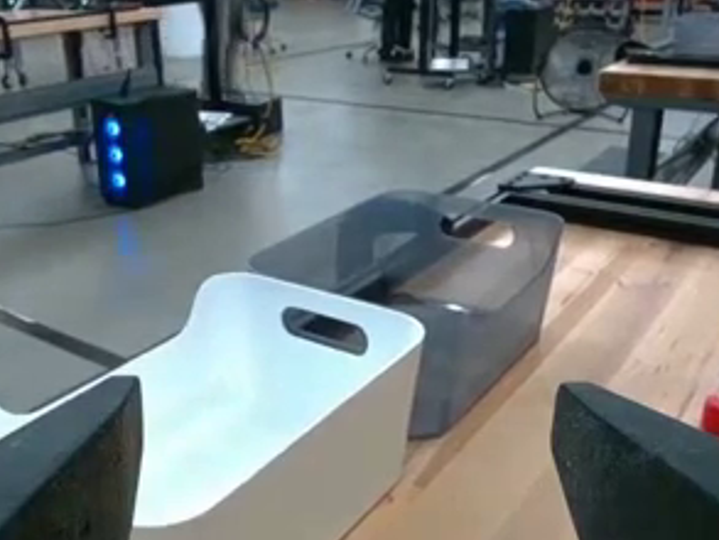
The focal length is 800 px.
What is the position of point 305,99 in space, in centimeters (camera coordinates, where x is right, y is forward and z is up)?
(-39.2, 563.8, 120.0)

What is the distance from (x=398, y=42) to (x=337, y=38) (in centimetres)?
51.4

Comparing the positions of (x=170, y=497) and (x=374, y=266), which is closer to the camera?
(x=170, y=497)

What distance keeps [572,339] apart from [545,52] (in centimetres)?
536.3

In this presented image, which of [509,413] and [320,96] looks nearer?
[509,413]

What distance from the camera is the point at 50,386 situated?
216.4 centimetres

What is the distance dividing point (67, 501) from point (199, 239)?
3.270 metres

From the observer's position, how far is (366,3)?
6153 mm

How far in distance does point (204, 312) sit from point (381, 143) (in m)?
4.334

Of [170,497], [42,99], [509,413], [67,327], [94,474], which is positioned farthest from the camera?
[42,99]

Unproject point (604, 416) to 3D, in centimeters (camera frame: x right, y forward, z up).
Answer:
(2.9, 9.7, -1.7)

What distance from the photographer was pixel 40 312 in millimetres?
2608

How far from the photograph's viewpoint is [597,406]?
99 mm

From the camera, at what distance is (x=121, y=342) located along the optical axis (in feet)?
7.958

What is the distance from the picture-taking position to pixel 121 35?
3767mm

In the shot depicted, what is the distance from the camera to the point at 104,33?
11.537 feet

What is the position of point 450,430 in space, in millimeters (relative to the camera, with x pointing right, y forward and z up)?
(50, 453, -91)

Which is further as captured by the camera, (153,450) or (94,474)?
(153,450)

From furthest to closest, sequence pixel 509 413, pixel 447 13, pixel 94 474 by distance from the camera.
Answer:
pixel 447 13 > pixel 509 413 > pixel 94 474

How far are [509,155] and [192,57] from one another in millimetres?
2231

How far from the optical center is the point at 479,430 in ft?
1.488

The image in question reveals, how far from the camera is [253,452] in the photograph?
16.73 inches

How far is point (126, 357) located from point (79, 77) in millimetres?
1788
